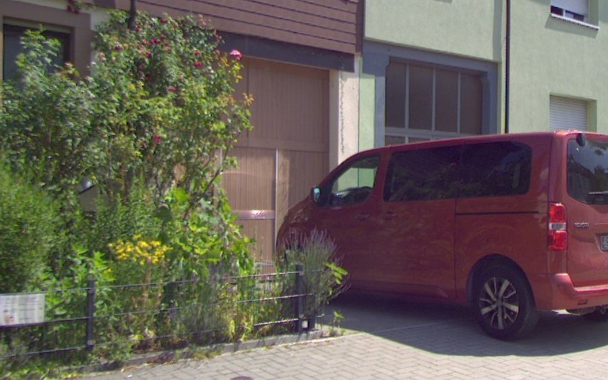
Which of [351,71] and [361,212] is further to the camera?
[351,71]

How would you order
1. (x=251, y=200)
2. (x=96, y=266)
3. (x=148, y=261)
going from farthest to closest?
(x=251, y=200), (x=96, y=266), (x=148, y=261)

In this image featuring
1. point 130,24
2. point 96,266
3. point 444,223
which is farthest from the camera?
point 130,24

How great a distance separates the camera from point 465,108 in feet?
45.5

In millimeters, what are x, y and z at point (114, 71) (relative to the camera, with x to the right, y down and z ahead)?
(-2092, -1271, 8172)

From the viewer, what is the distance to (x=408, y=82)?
12419mm

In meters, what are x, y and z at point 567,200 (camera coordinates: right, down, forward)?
(2.32, 0.09, 5.98)

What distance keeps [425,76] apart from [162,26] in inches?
207

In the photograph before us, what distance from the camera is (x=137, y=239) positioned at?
6.50 metres

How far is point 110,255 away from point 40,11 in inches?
159

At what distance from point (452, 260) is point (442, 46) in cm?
647

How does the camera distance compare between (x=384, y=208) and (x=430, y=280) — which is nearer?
(x=430, y=280)

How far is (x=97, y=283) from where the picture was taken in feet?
17.7

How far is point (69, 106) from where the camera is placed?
23.5 ft

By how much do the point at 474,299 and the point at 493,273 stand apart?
14.8 inches

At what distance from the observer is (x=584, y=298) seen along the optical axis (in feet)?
19.3

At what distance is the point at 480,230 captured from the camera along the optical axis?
657 cm

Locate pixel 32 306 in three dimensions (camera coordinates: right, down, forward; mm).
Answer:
(-1825, 762, 5037)

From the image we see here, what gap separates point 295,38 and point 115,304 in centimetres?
606

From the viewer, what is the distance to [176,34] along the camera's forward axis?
9.05 meters

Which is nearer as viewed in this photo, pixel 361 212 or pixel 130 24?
pixel 361 212

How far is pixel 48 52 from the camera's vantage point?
30.2 feet

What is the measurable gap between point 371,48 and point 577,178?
616 centimetres
